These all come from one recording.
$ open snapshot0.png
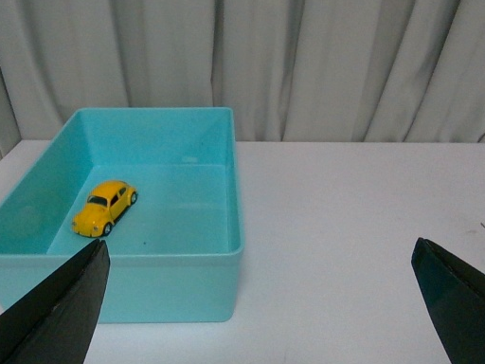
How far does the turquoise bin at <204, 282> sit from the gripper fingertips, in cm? 24.5
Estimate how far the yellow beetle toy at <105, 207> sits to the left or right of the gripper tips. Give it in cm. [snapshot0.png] 14.8 to the left
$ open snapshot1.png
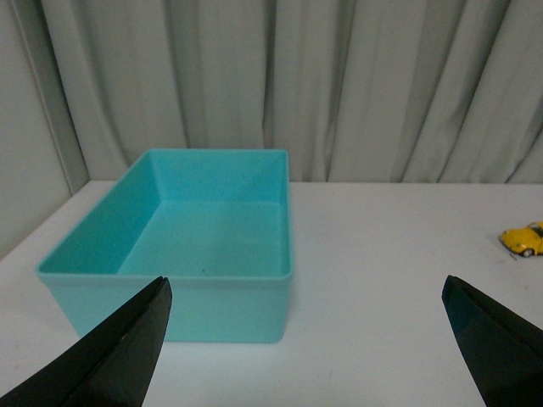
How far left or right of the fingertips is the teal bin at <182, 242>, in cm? 14.5 to the left
